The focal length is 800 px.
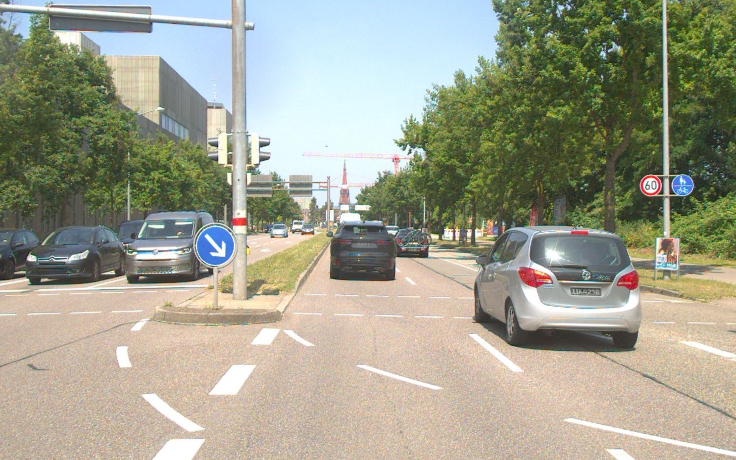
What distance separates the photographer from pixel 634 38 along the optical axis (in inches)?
1074

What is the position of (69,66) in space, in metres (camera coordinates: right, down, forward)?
(-16.67, -8.69, 44.63)

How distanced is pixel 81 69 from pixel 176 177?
1965cm

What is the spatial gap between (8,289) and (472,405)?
50.6 feet

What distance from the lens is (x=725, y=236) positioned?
3436 cm

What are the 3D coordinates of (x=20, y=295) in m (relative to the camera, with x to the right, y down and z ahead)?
(-7.58, 1.36, 17.52)

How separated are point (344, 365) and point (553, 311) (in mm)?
2871

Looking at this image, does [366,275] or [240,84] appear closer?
[240,84]

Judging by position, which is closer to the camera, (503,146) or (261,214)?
(261,214)

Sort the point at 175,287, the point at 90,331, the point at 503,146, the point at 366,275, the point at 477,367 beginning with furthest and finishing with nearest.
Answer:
the point at 503,146, the point at 366,275, the point at 175,287, the point at 90,331, the point at 477,367

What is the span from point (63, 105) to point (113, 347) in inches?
1543

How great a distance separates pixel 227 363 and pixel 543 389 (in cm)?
341

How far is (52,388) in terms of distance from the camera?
7418mm

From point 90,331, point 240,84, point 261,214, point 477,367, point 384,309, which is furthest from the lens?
point 240,84

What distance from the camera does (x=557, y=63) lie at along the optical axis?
26789mm

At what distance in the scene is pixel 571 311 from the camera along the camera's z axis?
384 inches

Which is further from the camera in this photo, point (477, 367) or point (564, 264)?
point (564, 264)

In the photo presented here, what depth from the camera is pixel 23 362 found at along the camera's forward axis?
8.63m

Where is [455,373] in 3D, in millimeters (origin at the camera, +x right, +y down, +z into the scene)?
(930, 1451, 8491)

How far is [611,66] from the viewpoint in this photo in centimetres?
2625

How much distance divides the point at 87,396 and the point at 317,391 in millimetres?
2029

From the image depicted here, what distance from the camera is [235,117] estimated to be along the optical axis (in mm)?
15732

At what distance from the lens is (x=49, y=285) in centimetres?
2036
